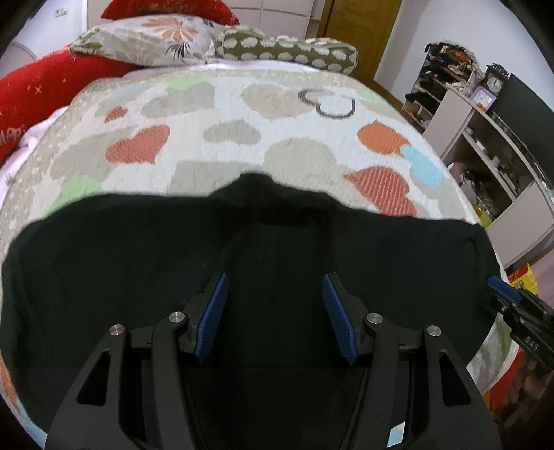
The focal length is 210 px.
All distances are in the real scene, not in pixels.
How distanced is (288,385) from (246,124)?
276 mm

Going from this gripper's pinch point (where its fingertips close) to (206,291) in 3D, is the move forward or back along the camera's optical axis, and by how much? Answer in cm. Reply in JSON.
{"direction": "back", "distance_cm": 3.8}

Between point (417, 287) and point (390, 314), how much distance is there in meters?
0.04

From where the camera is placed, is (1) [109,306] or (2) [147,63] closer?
(1) [109,306]

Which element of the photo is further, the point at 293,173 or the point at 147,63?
the point at 147,63

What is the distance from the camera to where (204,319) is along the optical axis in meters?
0.07

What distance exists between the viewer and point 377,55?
1.99m

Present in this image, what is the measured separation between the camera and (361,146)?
263mm

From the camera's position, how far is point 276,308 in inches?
4.65

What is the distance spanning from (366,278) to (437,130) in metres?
1.71

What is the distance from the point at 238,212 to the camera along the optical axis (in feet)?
0.49

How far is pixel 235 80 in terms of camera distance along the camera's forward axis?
0.33m

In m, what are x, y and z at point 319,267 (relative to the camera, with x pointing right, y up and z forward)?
(0.030, -0.028, 0.139)

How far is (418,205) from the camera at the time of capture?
220 millimetres

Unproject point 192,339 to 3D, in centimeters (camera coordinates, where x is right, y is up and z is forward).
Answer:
(-3.0, -4.1, 6.5)

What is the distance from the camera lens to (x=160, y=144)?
215 millimetres

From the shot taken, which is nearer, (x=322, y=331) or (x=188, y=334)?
(x=188, y=334)

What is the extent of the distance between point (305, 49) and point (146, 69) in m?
0.45

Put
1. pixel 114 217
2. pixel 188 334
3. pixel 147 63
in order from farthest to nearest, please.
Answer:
pixel 147 63, pixel 114 217, pixel 188 334

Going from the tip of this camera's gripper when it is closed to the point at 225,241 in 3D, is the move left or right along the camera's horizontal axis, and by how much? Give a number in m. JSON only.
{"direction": "left", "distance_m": 0.032}

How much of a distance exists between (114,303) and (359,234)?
176 millimetres

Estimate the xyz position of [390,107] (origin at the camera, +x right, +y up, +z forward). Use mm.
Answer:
(286, 292, 408)

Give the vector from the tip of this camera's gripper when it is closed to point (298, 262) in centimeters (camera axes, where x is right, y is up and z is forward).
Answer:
(1.6, 1.1, 0.9)

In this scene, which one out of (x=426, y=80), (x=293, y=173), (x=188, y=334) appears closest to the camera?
(x=188, y=334)

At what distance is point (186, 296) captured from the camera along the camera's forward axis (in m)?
0.10

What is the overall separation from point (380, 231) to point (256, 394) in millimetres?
156

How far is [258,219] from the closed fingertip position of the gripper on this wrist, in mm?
47
